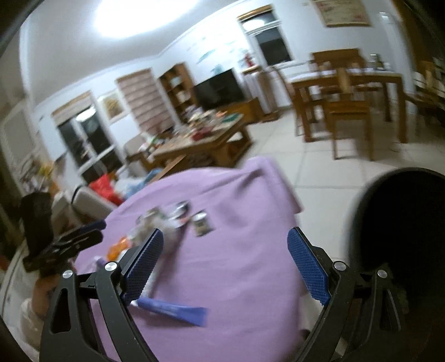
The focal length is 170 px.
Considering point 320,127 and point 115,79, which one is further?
point 115,79

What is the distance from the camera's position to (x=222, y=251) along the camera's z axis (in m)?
0.220

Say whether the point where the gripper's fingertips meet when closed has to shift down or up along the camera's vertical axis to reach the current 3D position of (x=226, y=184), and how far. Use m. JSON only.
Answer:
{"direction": "up", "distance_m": 0.041}

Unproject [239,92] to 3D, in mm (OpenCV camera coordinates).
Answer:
(320, -1881, 3121)

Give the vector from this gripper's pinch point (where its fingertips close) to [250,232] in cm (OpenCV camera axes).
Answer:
(3.5, 2.6, 9.5)

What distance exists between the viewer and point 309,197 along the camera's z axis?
117.4cm

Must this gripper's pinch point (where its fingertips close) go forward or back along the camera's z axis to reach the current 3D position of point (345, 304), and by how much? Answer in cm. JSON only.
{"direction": "back", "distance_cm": 8.6}

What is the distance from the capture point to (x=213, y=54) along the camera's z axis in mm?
3045

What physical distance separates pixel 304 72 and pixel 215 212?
3.512 metres

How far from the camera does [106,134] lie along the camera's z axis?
2968 mm

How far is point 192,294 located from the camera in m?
0.183

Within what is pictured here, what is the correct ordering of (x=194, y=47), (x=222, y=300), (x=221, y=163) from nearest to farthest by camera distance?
(x=222, y=300) < (x=221, y=163) < (x=194, y=47)

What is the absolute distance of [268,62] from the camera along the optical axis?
2.755 m

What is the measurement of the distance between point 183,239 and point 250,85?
11.278ft

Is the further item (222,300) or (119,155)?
(119,155)

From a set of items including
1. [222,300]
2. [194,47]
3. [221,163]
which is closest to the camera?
[222,300]

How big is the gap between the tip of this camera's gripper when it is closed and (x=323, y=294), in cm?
8.5

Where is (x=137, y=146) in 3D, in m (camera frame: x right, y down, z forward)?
(-1.864, -0.845, 3.355)

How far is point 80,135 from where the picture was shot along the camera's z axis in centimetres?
249.1

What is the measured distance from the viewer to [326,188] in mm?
1167

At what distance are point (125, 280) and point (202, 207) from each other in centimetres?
25.5

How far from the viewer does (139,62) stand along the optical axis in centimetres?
320.8

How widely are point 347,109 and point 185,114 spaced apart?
3.963 m

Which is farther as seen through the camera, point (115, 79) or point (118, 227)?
point (115, 79)

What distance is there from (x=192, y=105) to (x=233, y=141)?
2230 mm

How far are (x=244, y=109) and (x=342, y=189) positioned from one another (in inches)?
103.01

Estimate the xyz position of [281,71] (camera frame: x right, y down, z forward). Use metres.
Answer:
(1.166, -2.282, 2.731)
